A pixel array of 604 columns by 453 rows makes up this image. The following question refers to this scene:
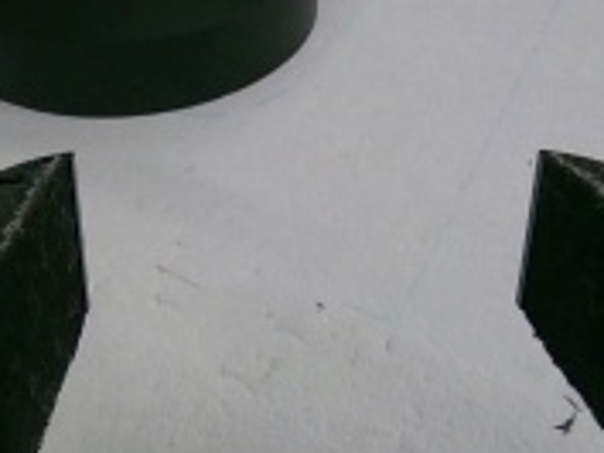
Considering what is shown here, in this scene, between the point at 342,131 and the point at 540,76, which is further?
the point at 540,76

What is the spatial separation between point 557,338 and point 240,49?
17.0cm

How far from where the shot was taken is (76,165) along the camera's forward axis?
232mm

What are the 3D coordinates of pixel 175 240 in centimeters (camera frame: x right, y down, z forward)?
(-3.6, 0.4, 20.9)

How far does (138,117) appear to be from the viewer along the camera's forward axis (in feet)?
0.821

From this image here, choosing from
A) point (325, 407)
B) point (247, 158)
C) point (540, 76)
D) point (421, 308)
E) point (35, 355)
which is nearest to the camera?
point (35, 355)

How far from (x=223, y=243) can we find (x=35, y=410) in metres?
0.121

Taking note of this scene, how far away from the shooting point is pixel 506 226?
0.216 m

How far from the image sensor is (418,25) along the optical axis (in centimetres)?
29.9

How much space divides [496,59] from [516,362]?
0.455 ft

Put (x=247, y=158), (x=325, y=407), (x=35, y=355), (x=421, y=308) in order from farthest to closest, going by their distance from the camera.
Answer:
(x=247, y=158) > (x=421, y=308) > (x=325, y=407) > (x=35, y=355)

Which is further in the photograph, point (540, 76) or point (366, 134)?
point (540, 76)

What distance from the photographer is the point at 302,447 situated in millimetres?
164

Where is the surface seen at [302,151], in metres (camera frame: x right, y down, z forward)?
(0.000, -0.024, 0.239)

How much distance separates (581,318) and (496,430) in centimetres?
7.4

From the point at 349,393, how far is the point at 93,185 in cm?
10.5

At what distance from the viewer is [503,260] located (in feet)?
0.677

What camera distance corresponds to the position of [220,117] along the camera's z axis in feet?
0.824

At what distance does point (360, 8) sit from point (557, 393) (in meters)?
0.187

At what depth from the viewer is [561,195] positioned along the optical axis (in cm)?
10.9

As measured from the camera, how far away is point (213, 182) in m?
0.227

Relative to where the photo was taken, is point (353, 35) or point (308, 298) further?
point (353, 35)

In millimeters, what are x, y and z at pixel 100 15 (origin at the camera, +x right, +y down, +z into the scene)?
(-83, -87, 300)
